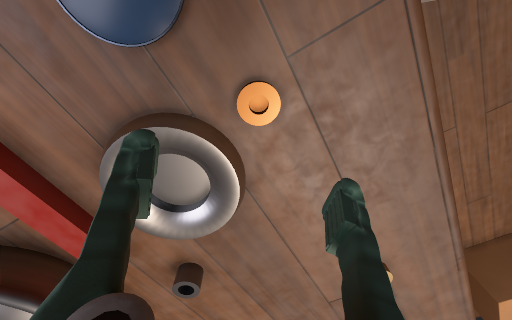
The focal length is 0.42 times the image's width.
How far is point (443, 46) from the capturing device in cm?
89.8

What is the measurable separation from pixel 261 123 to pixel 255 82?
45 mm

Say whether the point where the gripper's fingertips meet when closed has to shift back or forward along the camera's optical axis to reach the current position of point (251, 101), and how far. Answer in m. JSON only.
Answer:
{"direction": "forward", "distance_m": 0.122}

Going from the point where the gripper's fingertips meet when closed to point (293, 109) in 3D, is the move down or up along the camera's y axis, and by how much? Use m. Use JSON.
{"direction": "up", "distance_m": 0.067}

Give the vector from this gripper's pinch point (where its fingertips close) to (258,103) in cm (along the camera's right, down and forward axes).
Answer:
(0.7, -7.3, 12.3)

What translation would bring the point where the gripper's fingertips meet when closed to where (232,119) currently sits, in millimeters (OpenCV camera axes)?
(-23, -56, 131)

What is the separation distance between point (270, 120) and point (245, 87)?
0.150 ft

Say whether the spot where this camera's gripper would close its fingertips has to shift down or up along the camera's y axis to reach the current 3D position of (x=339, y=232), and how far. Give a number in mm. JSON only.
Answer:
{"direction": "down", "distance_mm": 25}

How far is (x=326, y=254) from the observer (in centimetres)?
38.4

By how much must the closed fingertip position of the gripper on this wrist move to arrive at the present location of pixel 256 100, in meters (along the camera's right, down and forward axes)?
(0.005, -0.076, 0.122)

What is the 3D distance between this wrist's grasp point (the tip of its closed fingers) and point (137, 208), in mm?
62

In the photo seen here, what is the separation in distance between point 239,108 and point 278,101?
0.043 metres

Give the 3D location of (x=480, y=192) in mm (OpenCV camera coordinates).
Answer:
(1232, 178, 1253)

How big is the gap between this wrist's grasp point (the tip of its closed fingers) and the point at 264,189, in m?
0.184

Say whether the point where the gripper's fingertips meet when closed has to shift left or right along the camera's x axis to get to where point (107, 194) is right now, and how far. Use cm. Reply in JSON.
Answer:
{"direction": "left", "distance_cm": 4.7}

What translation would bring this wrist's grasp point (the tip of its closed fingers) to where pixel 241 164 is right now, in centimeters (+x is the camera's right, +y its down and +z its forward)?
(-1.3, -0.4, 14.6)

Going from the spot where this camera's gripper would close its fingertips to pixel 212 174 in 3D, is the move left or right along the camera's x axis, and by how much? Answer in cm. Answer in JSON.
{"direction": "left", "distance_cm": 4.8}

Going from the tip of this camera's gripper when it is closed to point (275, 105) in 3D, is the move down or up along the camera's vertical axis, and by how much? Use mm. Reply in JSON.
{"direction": "up", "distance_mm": 69}

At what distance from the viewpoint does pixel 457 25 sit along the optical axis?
34.03 inches

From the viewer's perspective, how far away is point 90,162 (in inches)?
11.33
